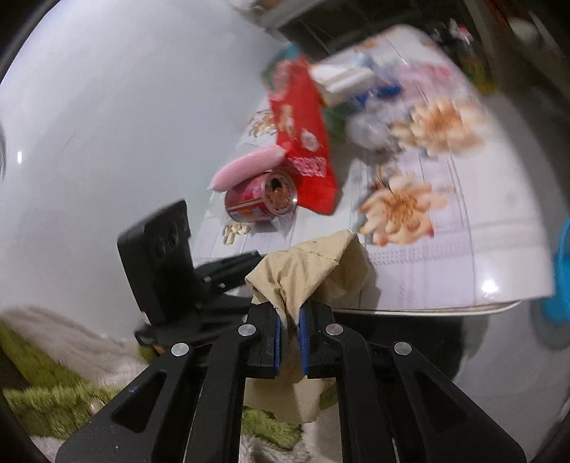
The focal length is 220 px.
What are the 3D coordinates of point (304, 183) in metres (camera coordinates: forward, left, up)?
(0.294, -0.018, 0.071)

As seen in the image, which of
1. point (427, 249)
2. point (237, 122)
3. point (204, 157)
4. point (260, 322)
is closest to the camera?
point (260, 322)

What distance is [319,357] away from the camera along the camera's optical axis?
2.70 inches

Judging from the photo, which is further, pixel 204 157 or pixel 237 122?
pixel 237 122

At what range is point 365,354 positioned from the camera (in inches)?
2.49

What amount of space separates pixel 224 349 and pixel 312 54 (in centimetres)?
153.0

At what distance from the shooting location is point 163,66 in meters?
0.442

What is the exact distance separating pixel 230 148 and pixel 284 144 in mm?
410

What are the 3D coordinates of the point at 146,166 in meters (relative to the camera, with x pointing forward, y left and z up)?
(0.441, 0.361, 0.173)

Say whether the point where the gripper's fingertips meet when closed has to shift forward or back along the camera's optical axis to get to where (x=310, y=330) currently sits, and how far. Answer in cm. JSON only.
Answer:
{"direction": "back", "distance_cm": 4.7}

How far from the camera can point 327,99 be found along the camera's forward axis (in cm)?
20.9

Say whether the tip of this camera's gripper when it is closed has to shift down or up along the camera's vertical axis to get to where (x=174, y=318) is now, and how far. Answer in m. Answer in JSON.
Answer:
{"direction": "down", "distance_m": 0.029}

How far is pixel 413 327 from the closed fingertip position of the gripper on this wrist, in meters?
0.113

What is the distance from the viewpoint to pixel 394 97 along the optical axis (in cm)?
28.1

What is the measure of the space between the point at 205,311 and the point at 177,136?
0.536m

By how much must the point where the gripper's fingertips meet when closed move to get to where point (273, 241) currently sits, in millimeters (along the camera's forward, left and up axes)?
(192, 28, 28)

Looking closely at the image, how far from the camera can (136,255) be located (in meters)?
0.121

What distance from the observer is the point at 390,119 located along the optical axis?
0.269 meters

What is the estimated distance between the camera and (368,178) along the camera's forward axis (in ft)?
0.836

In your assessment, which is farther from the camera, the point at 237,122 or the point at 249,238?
the point at 237,122

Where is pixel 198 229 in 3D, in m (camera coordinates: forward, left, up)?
(0.537, 0.241, 0.017)

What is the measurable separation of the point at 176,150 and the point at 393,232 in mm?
557

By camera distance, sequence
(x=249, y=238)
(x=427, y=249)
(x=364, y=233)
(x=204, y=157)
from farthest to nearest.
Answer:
(x=204, y=157) → (x=249, y=238) → (x=364, y=233) → (x=427, y=249)

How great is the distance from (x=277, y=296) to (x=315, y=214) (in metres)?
0.199

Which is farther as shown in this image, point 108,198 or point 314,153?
point 108,198

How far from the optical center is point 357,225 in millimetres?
238

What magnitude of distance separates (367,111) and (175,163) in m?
0.474
